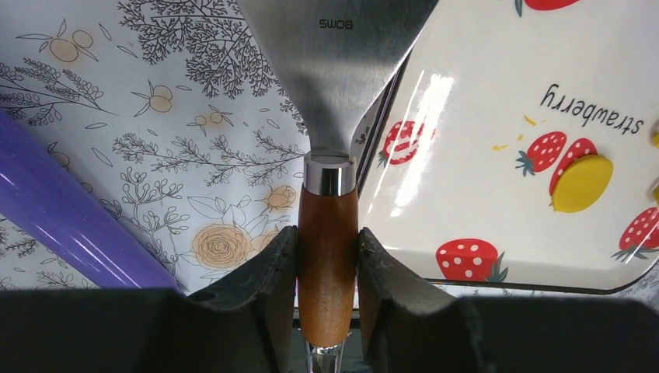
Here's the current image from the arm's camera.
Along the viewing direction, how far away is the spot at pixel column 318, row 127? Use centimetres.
10.9 centimetres
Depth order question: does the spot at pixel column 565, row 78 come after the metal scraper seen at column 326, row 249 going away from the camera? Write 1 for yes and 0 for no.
1
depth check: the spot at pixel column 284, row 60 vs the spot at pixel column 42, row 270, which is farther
the spot at pixel column 42, row 270
